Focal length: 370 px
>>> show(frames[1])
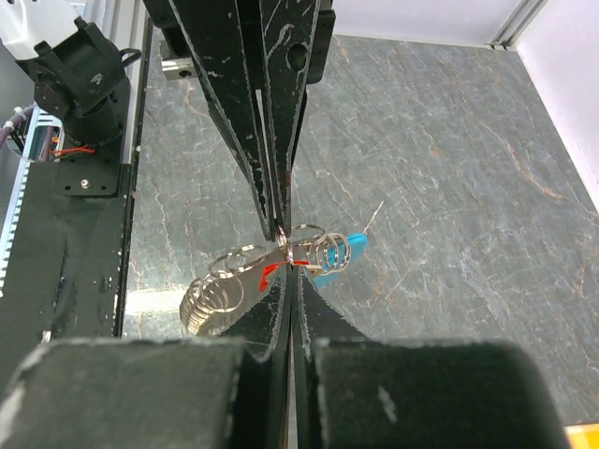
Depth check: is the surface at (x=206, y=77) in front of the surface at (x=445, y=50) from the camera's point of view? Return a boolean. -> true
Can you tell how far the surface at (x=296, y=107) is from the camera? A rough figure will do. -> 14cm
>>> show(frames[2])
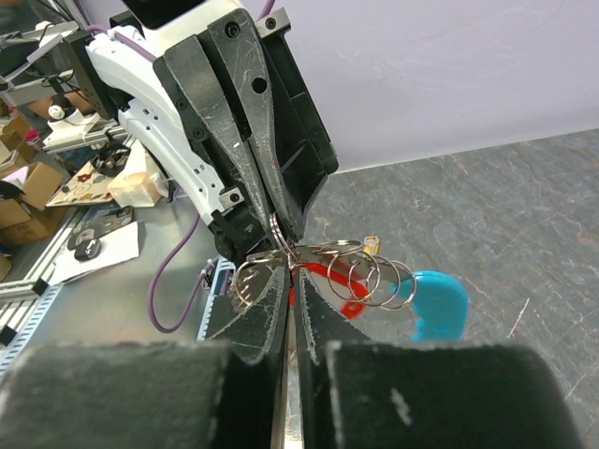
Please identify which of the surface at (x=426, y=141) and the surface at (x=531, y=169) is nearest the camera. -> the surface at (x=531, y=169)
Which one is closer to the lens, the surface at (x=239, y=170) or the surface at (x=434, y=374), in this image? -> the surface at (x=434, y=374)
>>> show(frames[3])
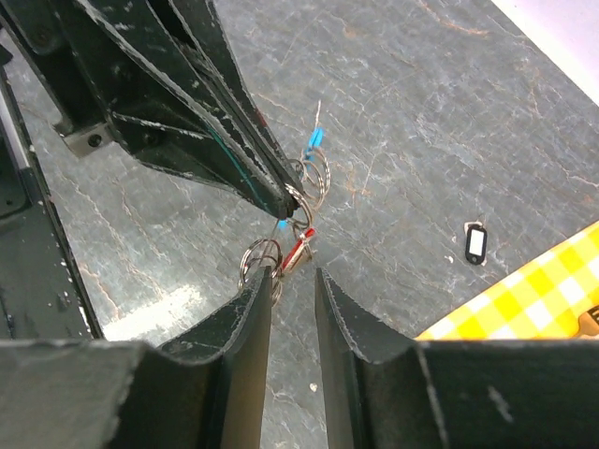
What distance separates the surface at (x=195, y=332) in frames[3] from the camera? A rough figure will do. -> 8cm
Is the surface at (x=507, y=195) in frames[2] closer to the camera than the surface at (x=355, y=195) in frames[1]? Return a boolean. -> false
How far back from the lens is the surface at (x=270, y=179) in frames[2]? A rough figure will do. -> 16cm
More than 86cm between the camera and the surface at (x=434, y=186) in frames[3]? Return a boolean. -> false
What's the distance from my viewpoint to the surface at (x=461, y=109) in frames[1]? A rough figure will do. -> 63cm
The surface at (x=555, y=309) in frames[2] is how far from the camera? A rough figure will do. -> 45cm
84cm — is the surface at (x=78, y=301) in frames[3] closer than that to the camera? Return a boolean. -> true
